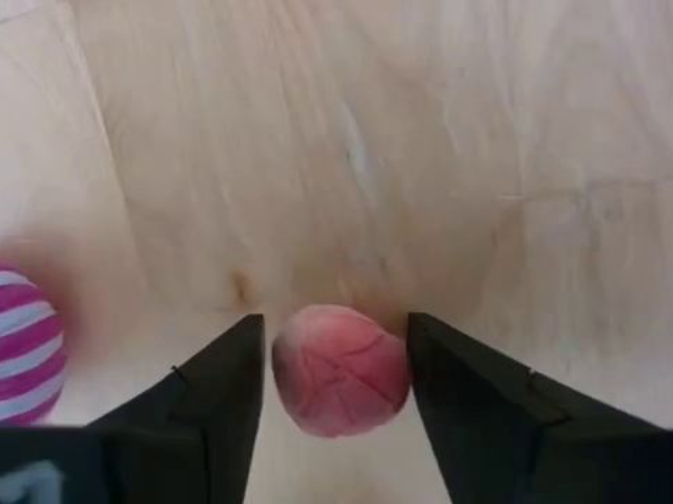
The distance from the camera to the pink ball at (x=340, y=359) comes out to 95 millimeters.
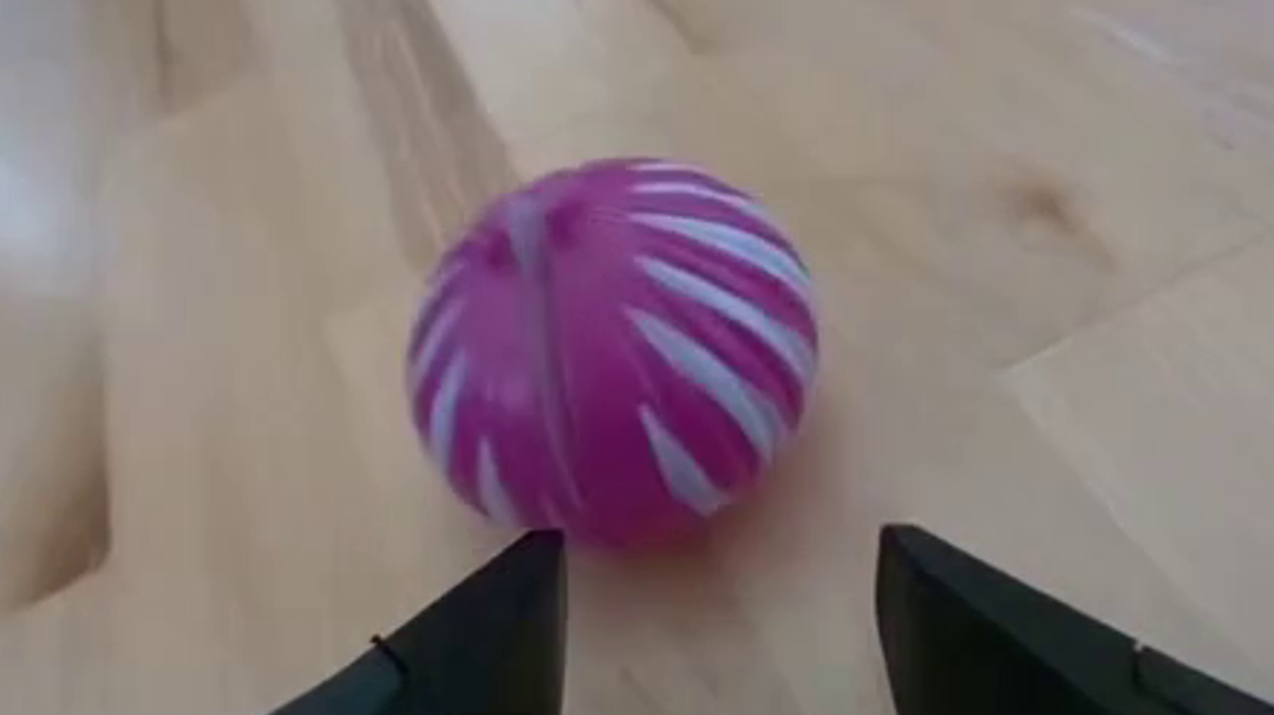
The distance from the camera to the striped magenta ball comes out to 109 millimeters.
